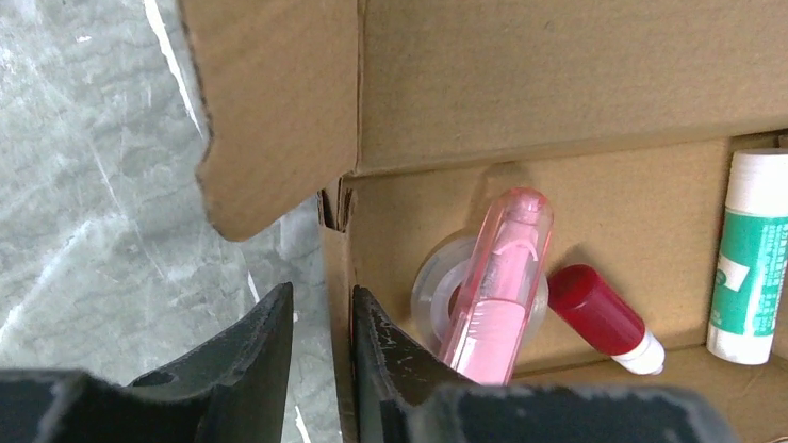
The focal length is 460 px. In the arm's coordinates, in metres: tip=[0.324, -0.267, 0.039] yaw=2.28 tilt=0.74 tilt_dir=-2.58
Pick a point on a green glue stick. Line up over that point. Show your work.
Green glue stick: at (755, 245)
Spot straight below the gripper: (316, 276)
Offset right in the image: about 0.161 m
Offset up in the image: about 0.014 m
Image right, in the arm's axes = (cos(yaw), sin(yaw)) = (cos(2.28), sin(2.28)) = (-0.651, 0.759)
Image up, in the arm's axes = (-sin(yaw), cos(yaw)) = (-0.759, -0.651)
Move = offset right * image right + offset up * image up = 0.161 * (-0.651, 0.759) + 0.014 * (-0.759, -0.651) = (-0.115, 0.113) m
New position = tip + move = (0.324, -0.267) + (-0.115, 0.113) = (0.209, -0.154) m
Length of the move = sqrt((-0.115)^2 + 0.113^2) = 0.161 m
Lined up to begin with (within 0.02 m)? 0.161 >= 0.02, so no
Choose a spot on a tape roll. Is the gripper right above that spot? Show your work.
Tape roll: at (441, 275)
Spot straight below the gripper: (316, 276)
Offset right in the image: about 0.043 m
Offset up in the image: about 0.003 m
Image right, in the arm's axes = (cos(yaw), sin(yaw)) = (cos(2.28), sin(2.28)) = (-0.651, 0.759)
Image up, in the arm's axes = (-sin(yaw), cos(yaw)) = (-0.759, -0.651)
Move = offset right * image right + offset up * image up = 0.043 * (-0.651, 0.759) + 0.003 * (-0.759, -0.651) = (-0.030, 0.031) m
New position = tip + move = (0.324, -0.267) + (-0.030, 0.031) = (0.294, -0.236) m
Length of the move = sqrt((-0.030)^2 + 0.031^2) = 0.043 m
Lined up (within 0.02 m)? 0.043 >= 0.02, so no
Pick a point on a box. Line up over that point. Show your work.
Box: at (407, 96)
Spot straight below the gripper: (316, 276)
Offset right in the image: about 0.017 m
Offset up in the image: about 0.057 m
Image right, in the arm's axes = (cos(yaw), sin(yaw)) = (cos(2.28), sin(2.28)) = (-0.651, 0.759)
Image up, in the arm's axes = (-sin(yaw), cos(yaw)) = (-0.759, -0.651)
Move = offset right * image right + offset up * image up = 0.017 * (-0.651, 0.759) + 0.057 * (-0.759, -0.651) = (-0.054, -0.024) m
New position = tip + move = (0.324, -0.267) + (-0.054, -0.024) = (0.270, -0.291) m
Length of the move = sqrt((-0.054)^2 + (-0.024)^2) = 0.059 m
Lined up to begin with (within 0.02 m)? 0.059 >= 0.02, so no
